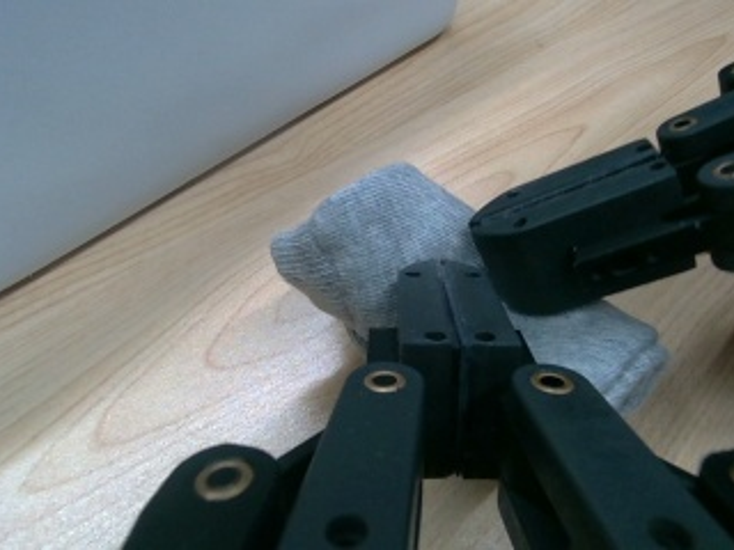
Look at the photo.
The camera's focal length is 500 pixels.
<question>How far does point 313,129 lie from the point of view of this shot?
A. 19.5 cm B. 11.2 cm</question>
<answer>A</answer>
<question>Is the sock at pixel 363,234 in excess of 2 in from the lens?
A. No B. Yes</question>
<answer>B</answer>
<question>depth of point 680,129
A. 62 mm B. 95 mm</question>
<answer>B</answer>
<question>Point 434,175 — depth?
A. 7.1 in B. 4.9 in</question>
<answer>A</answer>
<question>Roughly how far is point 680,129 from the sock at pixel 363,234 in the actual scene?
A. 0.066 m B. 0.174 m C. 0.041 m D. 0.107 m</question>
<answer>A</answer>
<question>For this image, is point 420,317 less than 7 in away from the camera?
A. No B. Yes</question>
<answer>B</answer>
